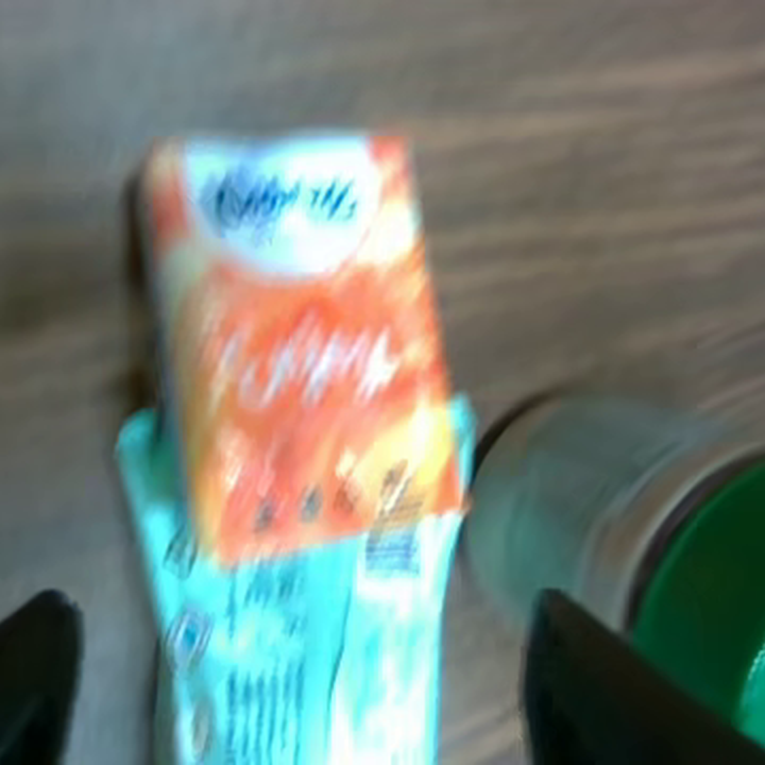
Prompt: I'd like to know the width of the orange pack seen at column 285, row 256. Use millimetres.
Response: About 50 mm

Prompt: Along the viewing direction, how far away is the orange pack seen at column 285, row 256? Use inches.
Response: About 4.7 in

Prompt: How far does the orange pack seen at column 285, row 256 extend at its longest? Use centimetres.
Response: About 7.1 cm

